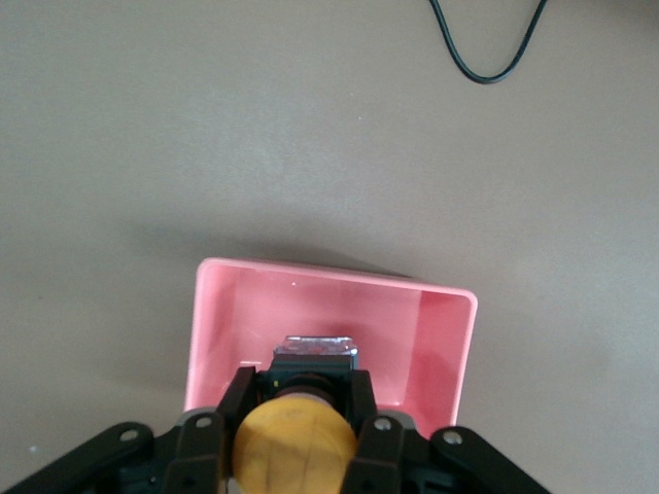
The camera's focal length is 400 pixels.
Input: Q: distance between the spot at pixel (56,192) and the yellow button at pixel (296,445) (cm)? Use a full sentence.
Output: The direct distance between the spot at pixel (56,192) and the yellow button at pixel (296,445) works out to 23.9 cm.
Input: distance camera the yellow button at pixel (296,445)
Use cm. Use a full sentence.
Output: In this image, the depth of the yellow button at pixel (296,445) is roughly 11.6 cm.
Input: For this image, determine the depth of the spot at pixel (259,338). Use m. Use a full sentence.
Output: From the lens, the spot at pixel (259,338) is about 0.273 m away.
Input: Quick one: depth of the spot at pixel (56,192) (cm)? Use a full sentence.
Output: The camera sees the spot at pixel (56,192) at a depth of 25.6 cm.
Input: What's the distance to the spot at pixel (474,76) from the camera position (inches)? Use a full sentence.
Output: Measured from the camera, the spot at pixel (474,76) is 10.5 in away.
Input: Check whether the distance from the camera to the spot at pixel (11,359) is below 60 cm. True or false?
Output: True
